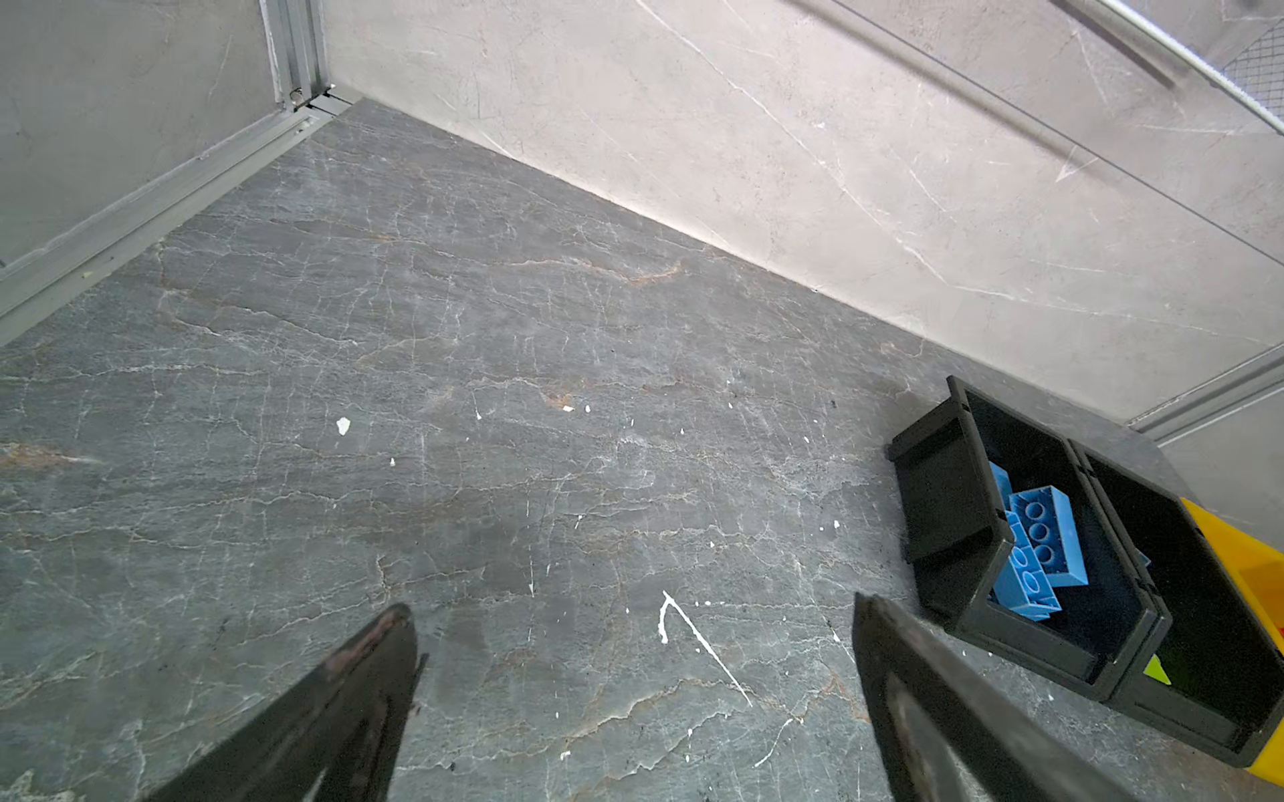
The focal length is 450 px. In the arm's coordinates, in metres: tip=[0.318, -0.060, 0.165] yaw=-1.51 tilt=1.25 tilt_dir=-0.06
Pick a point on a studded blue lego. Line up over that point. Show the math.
Studded blue lego: at (1040, 505)
Where the gripper would land: (517, 746)
Offset right in the picture ≈ 0.357 m
Offset up in the picture ≈ 0.139 m
Picture right, in the arm's axes = (cos(yaw), sin(yaw)) = (cos(-1.51), sin(-1.51)) = (0.061, -0.998)
Picture up, in the arm's axes = (-sin(yaw), cos(yaw)) = (0.998, 0.061)
Move = offset right × picture right + offset up × picture up = 0.357 × (0.061, -0.998) + 0.139 × (0.998, 0.061) = (0.160, -0.348) m
New position = tip + move = (0.318, -0.060) + (0.160, -0.348) = (0.478, -0.408) m
Distance to move = √(0.160² + (-0.348)²) = 0.383 m
Lined up to begin with (within 0.02 m)? 0.383 ≥ 0.02, so no
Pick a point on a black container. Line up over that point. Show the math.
Black container: at (1081, 647)
Where the gripper would land: (517, 746)
Offset right in the picture ≈ 0.350 m
Offset up in the picture ≈ 0.053 m
Picture right, in the arm's axes = (cos(yaw), sin(yaw)) = (cos(-1.51), sin(-1.51)) = (0.061, -0.998)
Picture up, in the arm's axes = (-sin(yaw), cos(yaw)) = (0.998, 0.061)
Move = offset right × picture right + offset up × picture up = 0.350 × (0.061, -0.998) + 0.053 × (0.998, 0.061) = (0.074, -0.346) m
New position = tip + move = (0.318, -0.060) + (0.074, -0.346) = (0.392, -0.406) m
Distance to move = √(0.074² + (-0.346)²) = 0.354 m
Lined up to begin with (within 0.02 m)? 0.354 ≥ 0.02, so no
